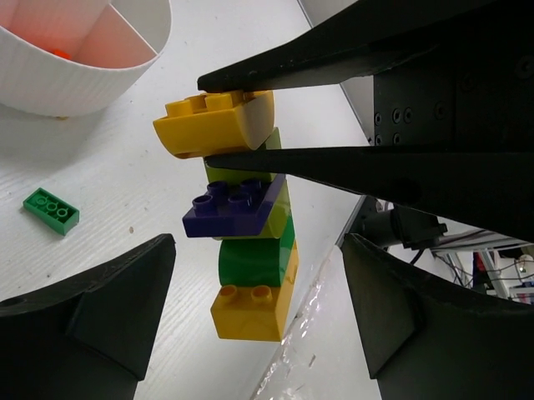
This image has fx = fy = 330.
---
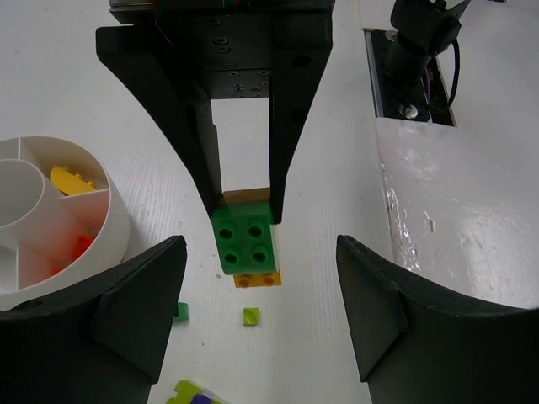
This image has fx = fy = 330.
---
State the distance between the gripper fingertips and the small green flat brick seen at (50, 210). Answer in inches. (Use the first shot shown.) 6.6
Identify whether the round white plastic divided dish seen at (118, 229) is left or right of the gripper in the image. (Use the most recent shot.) left
